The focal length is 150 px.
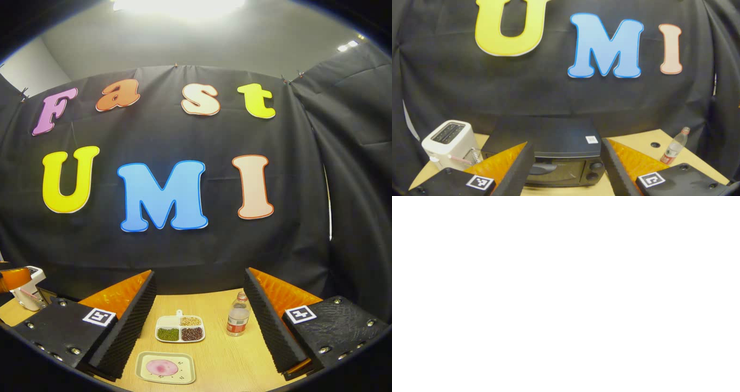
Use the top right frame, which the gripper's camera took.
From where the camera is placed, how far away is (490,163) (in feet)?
0.340

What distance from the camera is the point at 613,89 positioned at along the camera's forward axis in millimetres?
686

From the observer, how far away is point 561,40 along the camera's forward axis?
584 millimetres

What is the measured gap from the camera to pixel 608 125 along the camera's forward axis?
759 mm

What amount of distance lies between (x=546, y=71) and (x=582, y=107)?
0.247 metres

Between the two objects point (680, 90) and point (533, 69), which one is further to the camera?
point (680, 90)

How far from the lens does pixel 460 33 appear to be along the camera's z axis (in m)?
0.505

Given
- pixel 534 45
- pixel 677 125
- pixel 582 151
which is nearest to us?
pixel 582 151

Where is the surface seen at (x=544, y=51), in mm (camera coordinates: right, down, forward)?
(-89, -213, 591)

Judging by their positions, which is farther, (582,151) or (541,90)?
(541,90)

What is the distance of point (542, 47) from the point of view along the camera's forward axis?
585mm

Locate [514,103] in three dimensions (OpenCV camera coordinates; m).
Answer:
(-0.229, 0.034, 0.653)

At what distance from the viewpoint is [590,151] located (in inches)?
15.61

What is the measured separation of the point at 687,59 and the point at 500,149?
106.3 cm

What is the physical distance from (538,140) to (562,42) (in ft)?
1.445

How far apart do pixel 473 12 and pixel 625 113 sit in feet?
3.044

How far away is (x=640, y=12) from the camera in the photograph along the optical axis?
57.3 cm

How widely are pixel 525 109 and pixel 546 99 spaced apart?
11.1 centimetres

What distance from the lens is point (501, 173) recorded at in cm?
9.1

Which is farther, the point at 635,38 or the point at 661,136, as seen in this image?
the point at 661,136

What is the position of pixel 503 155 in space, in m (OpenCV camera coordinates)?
(-0.055, 0.061, 0.121)

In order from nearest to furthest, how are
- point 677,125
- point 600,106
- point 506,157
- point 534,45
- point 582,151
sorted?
point 506,157, point 582,151, point 534,45, point 600,106, point 677,125

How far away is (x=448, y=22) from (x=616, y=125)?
1.037 metres
